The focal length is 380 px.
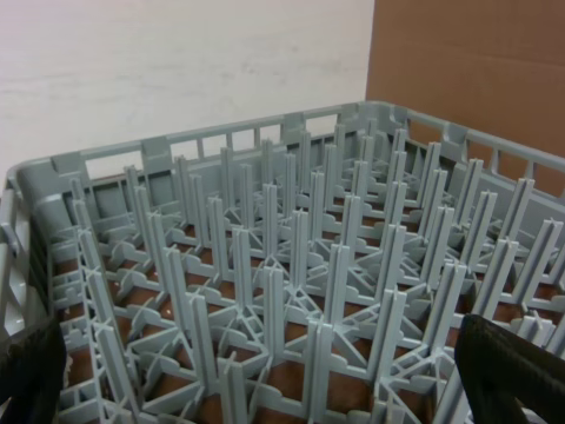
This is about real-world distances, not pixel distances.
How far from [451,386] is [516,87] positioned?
383mm

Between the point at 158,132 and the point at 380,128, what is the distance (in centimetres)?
33.2

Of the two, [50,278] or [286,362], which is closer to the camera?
[286,362]

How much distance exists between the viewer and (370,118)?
550 mm

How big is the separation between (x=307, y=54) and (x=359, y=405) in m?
0.55

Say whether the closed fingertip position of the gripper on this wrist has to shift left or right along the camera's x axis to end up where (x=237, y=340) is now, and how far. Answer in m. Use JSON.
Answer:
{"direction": "left", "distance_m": 0.029}

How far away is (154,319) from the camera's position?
11.95 inches

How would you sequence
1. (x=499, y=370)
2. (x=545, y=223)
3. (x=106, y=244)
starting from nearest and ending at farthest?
(x=499, y=370) < (x=545, y=223) < (x=106, y=244)

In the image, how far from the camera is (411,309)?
0.32 m

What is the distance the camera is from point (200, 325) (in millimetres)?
241

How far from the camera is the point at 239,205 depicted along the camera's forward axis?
47.2cm

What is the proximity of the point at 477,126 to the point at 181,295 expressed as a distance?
1.451 feet

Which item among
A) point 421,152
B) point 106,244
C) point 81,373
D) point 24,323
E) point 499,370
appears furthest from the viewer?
point 421,152

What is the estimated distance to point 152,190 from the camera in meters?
0.45

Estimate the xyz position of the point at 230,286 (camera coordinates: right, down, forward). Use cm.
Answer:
(-5.0, 7.0, 35.9)

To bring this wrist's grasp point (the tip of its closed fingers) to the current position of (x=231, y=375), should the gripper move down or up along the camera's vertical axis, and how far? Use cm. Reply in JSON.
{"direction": "down", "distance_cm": 5.7}

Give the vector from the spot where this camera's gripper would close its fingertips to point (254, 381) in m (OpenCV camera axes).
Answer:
(-0.014, 0.081, 0.166)

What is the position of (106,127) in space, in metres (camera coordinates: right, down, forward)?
(-0.255, -0.122, 0.538)

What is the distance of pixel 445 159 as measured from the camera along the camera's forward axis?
0.49m

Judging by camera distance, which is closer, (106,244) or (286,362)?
(286,362)

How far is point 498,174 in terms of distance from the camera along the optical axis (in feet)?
1.41

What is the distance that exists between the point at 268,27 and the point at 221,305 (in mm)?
450

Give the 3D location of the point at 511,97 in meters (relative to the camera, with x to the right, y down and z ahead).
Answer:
(0.272, -0.137, 0.466)

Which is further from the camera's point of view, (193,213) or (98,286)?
(193,213)

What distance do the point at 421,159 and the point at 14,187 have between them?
467 mm

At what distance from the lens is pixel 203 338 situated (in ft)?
0.80

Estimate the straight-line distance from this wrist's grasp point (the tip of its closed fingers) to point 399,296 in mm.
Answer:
157
